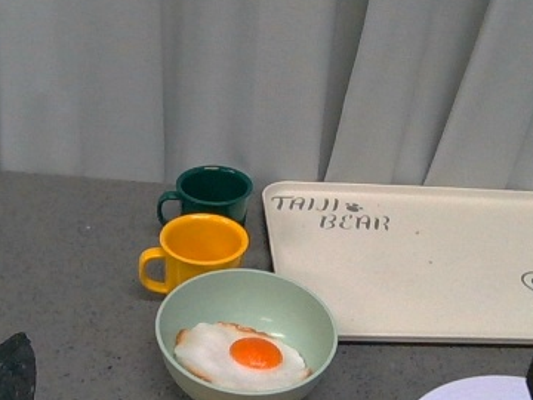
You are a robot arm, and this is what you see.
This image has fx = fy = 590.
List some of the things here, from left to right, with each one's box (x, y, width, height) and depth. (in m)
- yellow mug: [139, 213, 110, 80], 0.538 m
- dark green mug: [157, 166, 96, 59], 0.625 m
- fried egg: [175, 323, 136, 68], 0.452 m

